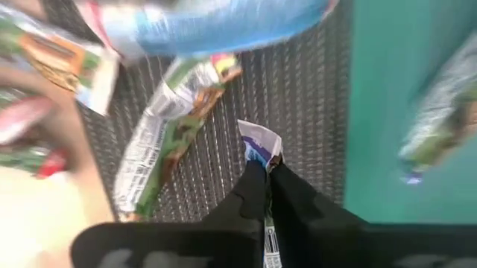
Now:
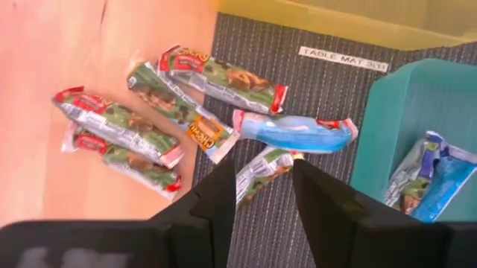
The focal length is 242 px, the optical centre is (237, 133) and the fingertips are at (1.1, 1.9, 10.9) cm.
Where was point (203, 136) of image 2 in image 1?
[55, 73]
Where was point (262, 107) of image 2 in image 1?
out of view
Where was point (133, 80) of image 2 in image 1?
out of view
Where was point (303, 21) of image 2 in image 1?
out of view
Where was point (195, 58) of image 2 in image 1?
out of view
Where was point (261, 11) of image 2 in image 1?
out of view
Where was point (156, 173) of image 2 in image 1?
[8, 153]
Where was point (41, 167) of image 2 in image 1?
out of view
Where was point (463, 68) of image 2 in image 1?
out of view
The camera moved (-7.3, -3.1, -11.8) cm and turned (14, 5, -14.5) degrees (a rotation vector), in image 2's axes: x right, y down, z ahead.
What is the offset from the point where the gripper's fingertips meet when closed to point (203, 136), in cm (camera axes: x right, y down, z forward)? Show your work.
In image 1: (55, 73)
Lens distortion: small
Without the rotation = (55, 73) rotated by (-14, -5, 14.5) degrees = (45, 84)
Parallax in x = 45 - 203 = -158 px
Pixels from centre = 45 - 237 = -192 px
Depth = (focal length · move right - pixels from centre · move ahead) / parallax = (242 · (-7.3) - (-192) · (-11.8)) / (-158) = (-1766.6 - 2265.6) / (-158) = -4032.2 / (-158) = 25.5 cm
Right of the camera = (x - centre x) · depth / focal length = (203 - 237) · 25.5 / 242 = -3.6 cm
Down from the camera = (y - centre y) · depth / focal length = (136 - 133) · 25.5 / 242 = 0.3 cm
Offset = (right, down, depth) - fingertips = (-3.6, 0.3, 25.5) - (1.1, 1.9, 10.9) = (-4.7, -1.6, 14.6) cm
Between the fingers? no
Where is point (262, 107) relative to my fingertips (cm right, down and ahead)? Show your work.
In image 1: out of view, so can't triangulate
Depth by eye ≈ 24.3 cm
Right of the camera = (x - centre x) · depth / focal length = (262 - 237) · 24.3 / 242 = 2.5 cm
Down from the camera = (y - centre y) · depth / focal length = (107 - 133) · 24.3 / 242 = -2.6 cm
Offset = (right, down, depth) - fingertips = (2.5, -2.6, 24.3) - (1.1, 1.9, 10.9) = (1.4, -4.5, 13.4) cm
Between the fingers? no
